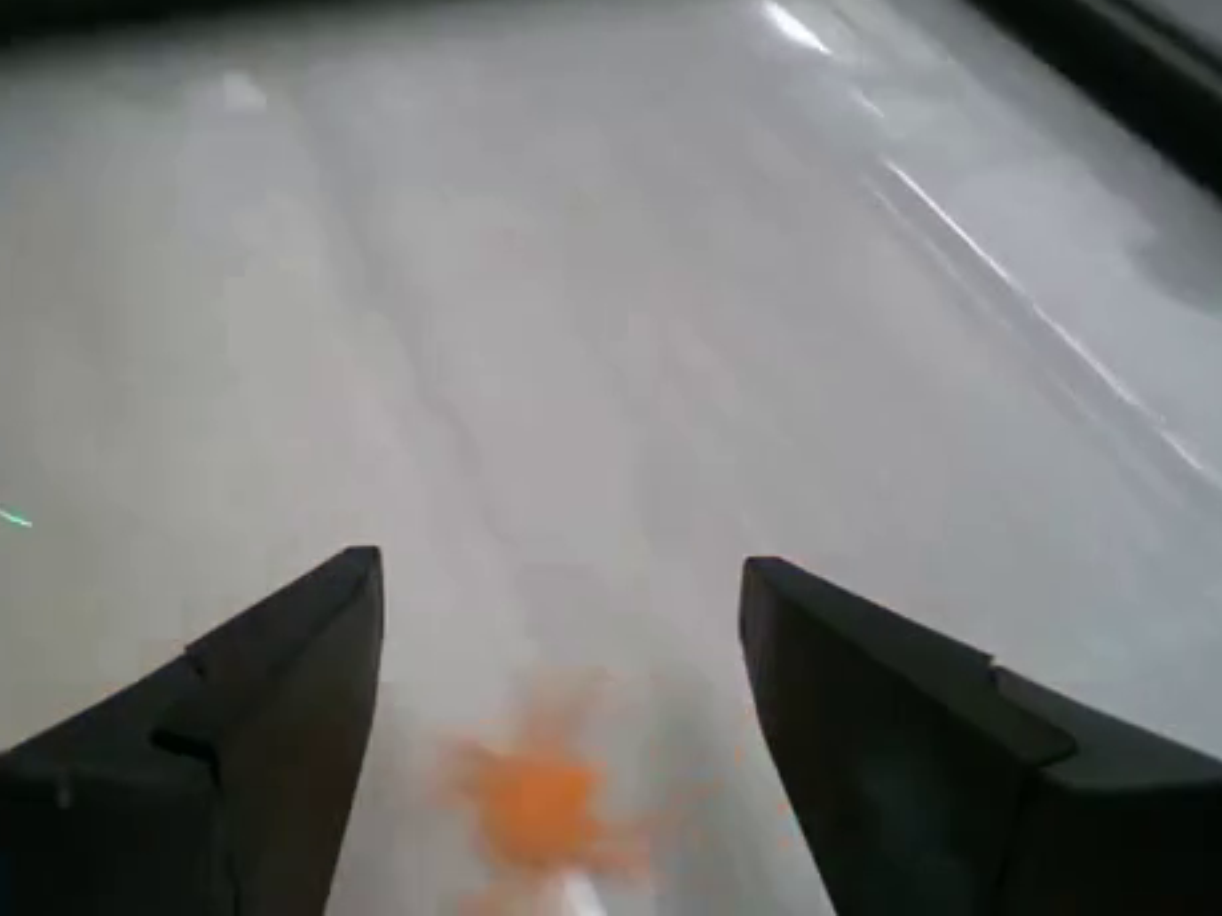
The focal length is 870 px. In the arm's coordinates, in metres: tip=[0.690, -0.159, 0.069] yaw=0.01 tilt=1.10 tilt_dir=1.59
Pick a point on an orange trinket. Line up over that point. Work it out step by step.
Orange trinket: pixel (541, 800)
Where the gripper would land: (568, 679)
Gap right in the picture ~ -0.004 m
Gap up in the picture ~ -0.018 m
Picture right, in the arm's axes = (cos(yaw), sin(yaw)) = (cos(0.01), sin(0.01)) = (1.000, 0.010)
Picture up, in the arm's axes = (-sin(yaw), cos(yaw)) = (-0.010, 1.000)
Move = gap right * picture right + gap up * picture up = -0.004 * (1.000, 0.010) + (-0.018) * (-0.010, 1.000) = (-0.004, -0.018) m
Target = tip + move = (0.690, -0.159) + (-0.004, -0.018) = (0.686, -0.177) m
Distance to move = sqrt((-0.004)**2 + (-0.018)**2) = 0.018 m
Lined up before the move (within 0.02 m)? 0.018 < 0.02, so yes
